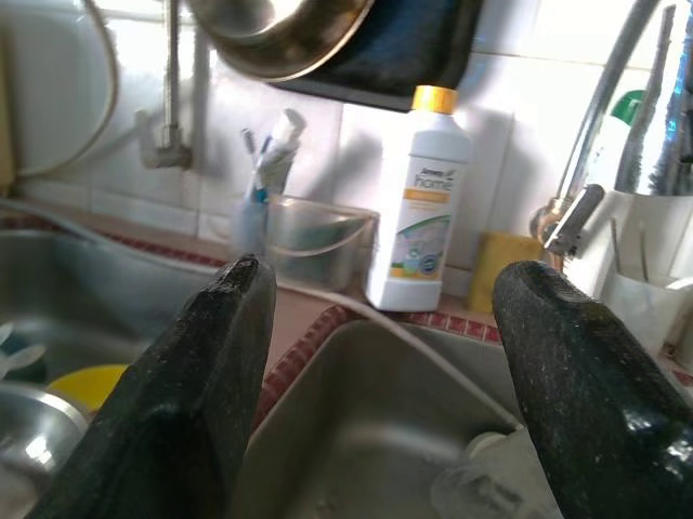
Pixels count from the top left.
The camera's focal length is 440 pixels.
Would the spot at pixel [315, 340] be more than 70cm from the camera in this shot? Write 1 for yes and 0 for no. Answer: 0
From where this photo was taken, how far away is the spot at pixel [450, 329]? Report lengths in cm. Answer: around 44.9cm
does the camera sit more than 10cm from the spot at pixel [651, 82]
Write 1 for yes and 0 for no. Answer: 1
What's the depth of the spot at pixel [60, 252] in this frame? Report lengths in cm. Answer: around 57.0cm
Where along the depth axis is the spot at pixel [391, 44], counting from the camera? Report lengths in cm. Answer: around 43.3cm
How much is the distance from the spot at pixel [60, 252] to the spot at pixel [118, 41]? Report lengths in cm. Answer: around 29.0cm
Is the spot at pixel [118, 41] in excess of 40cm from the lens? Write 1 for yes and 0 for no. Answer: 1
